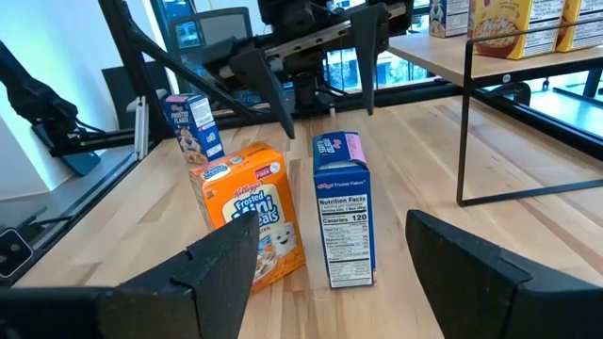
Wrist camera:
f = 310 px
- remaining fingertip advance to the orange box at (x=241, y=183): 13.2 centimeters
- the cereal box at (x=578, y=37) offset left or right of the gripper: right 26.0 centimeters
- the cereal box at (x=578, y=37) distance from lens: 30.6 centimeters
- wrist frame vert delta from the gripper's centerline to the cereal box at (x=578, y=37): up 7.4 centimeters
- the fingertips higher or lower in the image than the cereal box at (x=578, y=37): lower
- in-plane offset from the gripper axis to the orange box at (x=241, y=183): left 6.5 centimeters; down 4.1 centimeters
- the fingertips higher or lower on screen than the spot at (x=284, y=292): higher
